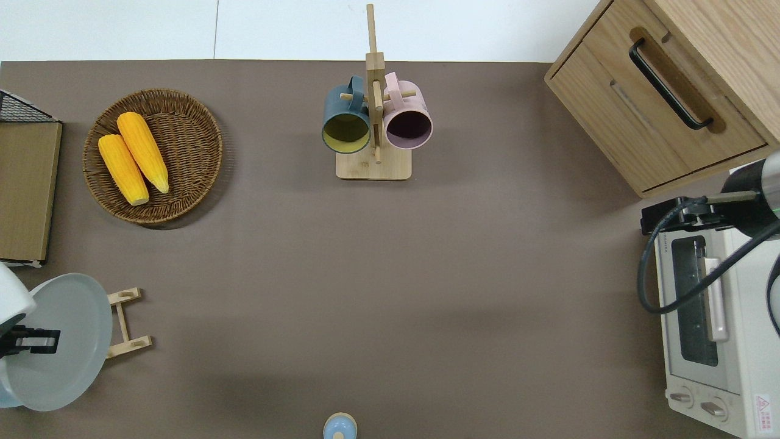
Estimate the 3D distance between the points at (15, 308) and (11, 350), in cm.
9.4
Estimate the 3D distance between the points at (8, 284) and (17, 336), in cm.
9.9
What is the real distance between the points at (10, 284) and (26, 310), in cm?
2.7
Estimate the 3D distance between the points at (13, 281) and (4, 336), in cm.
8.2
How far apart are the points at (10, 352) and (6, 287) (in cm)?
10.2
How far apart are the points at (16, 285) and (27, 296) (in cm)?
1.3
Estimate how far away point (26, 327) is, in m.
0.49
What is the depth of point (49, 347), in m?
0.47
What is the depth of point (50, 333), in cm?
47.2
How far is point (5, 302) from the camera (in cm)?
37.3
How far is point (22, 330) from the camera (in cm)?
48.0
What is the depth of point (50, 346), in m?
0.47
